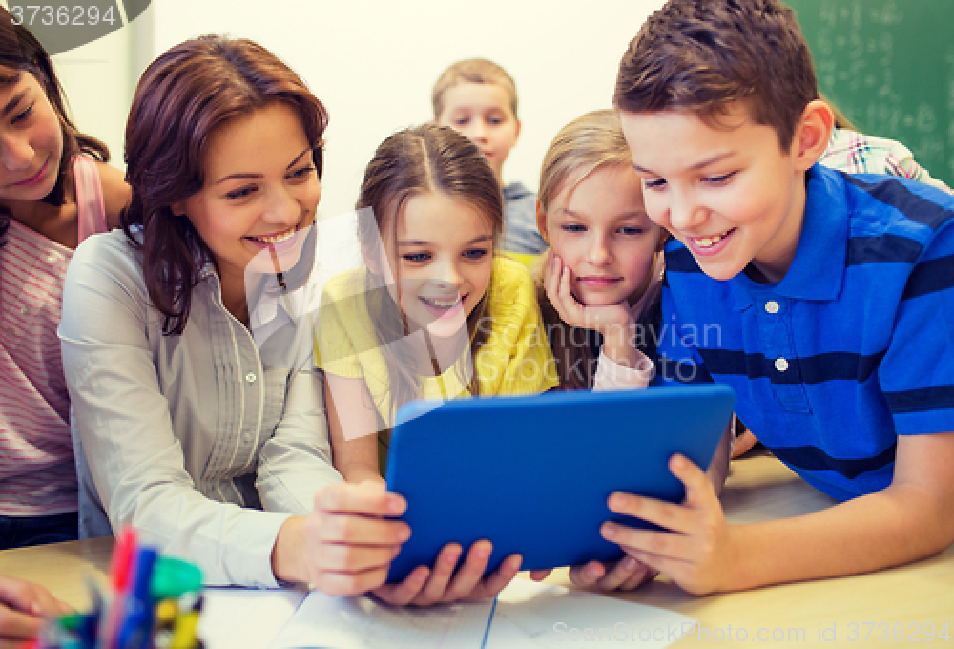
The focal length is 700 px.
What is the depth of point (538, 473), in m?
0.511
